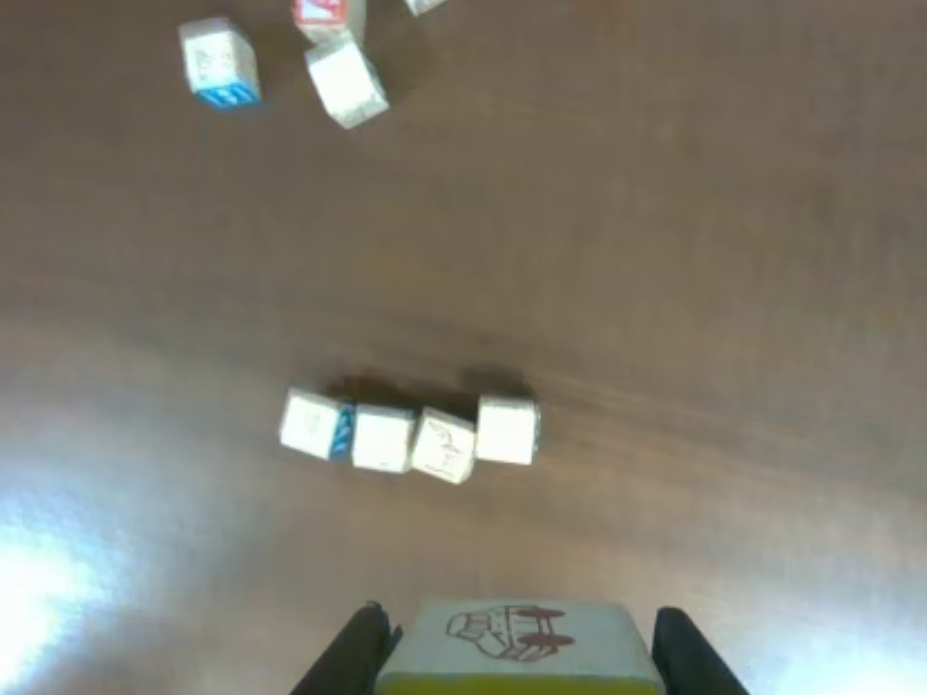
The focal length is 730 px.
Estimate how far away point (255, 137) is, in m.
0.444
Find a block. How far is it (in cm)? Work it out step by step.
Pixel: (222, 74)
Edges: (187, 69), (253, 58)
Apparent size = √((253 - 187)² + (69 - 58)²) = 67 px
True size ≈ 3.8 cm
Distance from the camera = focal length × true size / apparent size = 730 × 3.8 / 67 = 41.4 cm
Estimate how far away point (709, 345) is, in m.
0.410
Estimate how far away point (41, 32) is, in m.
0.462
